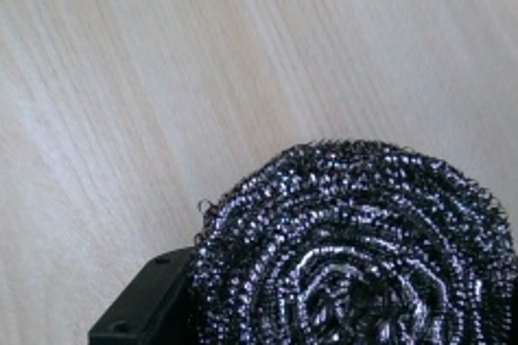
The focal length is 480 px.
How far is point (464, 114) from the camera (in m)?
0.12
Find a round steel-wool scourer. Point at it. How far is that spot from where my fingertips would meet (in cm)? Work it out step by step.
Where the fingertips would meet: pixel (329, 271), depth: about 11.2 cm
Round steel-wool scourer: pixel (355, 271), depth: about 6.6 cm
Ahead = object depth - fingertip depth = 6.6 - 11.2 = -4.6 cm
Right of the fingertips: about 0.0 cm
Down from the fingertips: about -0.3 cm
Distance = sqrt(ahead^2 + right^2 + down^2) = sqrt((-4.6)^2 + 0.0^2 + (-0.3)^2) = 4.6 cm
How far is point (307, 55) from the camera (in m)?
0.12
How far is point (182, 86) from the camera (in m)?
0.12
